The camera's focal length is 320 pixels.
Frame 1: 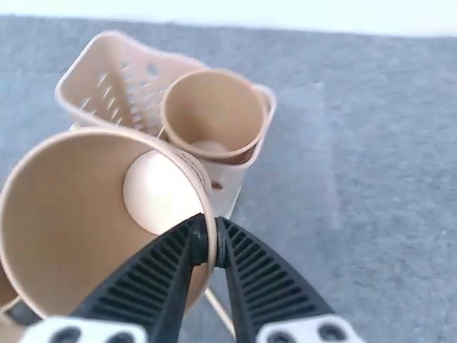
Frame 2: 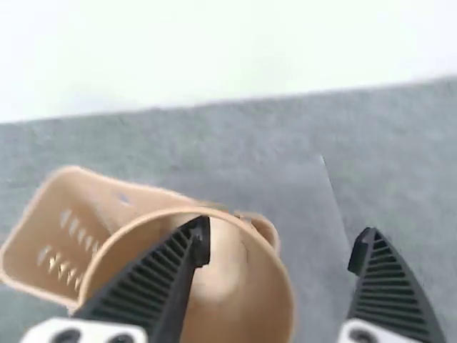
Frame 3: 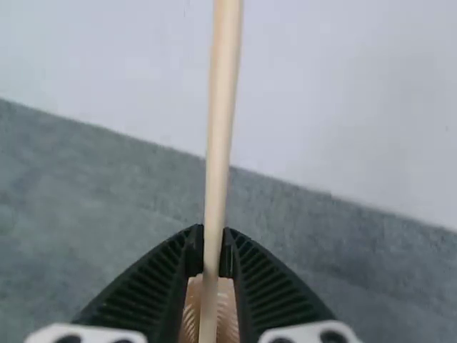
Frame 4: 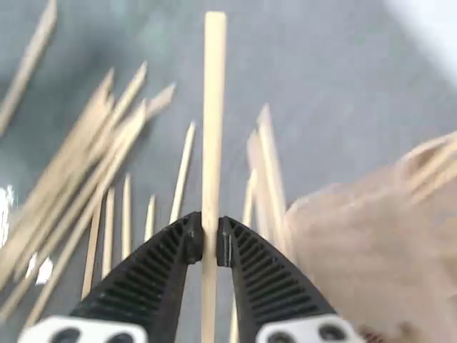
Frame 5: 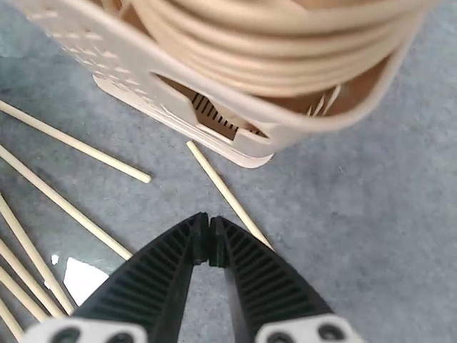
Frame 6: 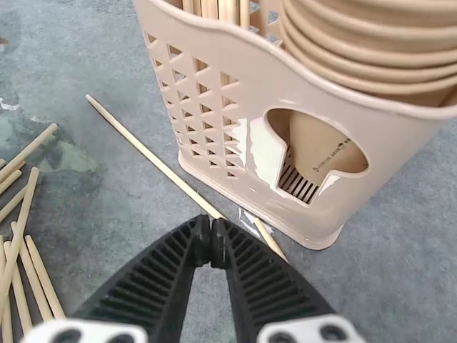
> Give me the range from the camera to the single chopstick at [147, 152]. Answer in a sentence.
It's 27.8 cm away.
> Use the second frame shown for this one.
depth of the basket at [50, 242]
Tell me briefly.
Roughly 21.6 cm from the viewpoint.
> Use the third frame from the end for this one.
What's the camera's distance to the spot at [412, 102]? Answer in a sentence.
The spot at [412, 102] sits about 35.8 cm away.
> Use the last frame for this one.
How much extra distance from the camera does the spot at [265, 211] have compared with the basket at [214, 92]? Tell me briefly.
8.5 cm more distance.
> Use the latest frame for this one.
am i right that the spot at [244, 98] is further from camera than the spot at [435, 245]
No
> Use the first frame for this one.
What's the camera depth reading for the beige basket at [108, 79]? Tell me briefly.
Maybe 27.1 cm.
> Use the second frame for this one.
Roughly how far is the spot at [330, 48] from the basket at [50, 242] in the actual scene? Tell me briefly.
Best guess: 37.2 cm.
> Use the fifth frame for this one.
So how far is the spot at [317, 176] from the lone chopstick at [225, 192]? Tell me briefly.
~7.0 cm
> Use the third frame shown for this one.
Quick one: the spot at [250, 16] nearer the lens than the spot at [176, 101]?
Yes
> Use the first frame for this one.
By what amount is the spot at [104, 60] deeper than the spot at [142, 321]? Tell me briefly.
17.7 cm, approximately.
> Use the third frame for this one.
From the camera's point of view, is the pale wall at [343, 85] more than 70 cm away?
No
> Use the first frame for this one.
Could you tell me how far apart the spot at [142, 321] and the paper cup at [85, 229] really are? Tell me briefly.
Somewhere around 10.1 cm.
